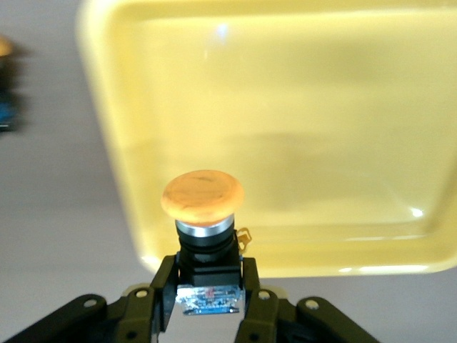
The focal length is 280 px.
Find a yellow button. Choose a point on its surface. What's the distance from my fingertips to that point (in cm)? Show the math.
Where the fingertips would meet: at (212, 273), depth ≈ 16.4 cm
Yellow button: at (201, 198), depth ≈ 12.8 cm
Forward = object depth - fingertip depth = 12.8 - 16.4 = -3.6 cm
Right of the fingertips ≈ -0.3 cm
Down from the fingertips ≈ -4.8 cm
Straight-line distance = √(forward² + right² + down²) = √((-3.6)² + (-0.3)² + (-4.8)²) = 6.0 cm
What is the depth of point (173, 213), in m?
0.12
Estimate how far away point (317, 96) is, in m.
0.22
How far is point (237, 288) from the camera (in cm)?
14.1
